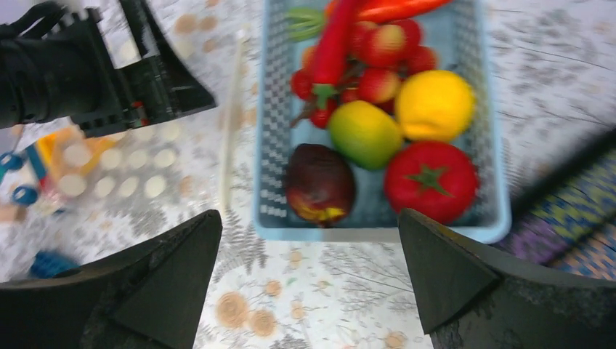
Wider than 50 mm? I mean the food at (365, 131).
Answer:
Yes.
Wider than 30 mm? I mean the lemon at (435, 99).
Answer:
Yes.
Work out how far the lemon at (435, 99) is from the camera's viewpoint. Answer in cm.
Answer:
About 27.5 cm.
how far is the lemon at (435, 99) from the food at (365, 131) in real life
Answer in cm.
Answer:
About 6.6 cm.
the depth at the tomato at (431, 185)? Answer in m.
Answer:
About 0.270 m.
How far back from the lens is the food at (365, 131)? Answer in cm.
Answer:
About 28.7 cm.
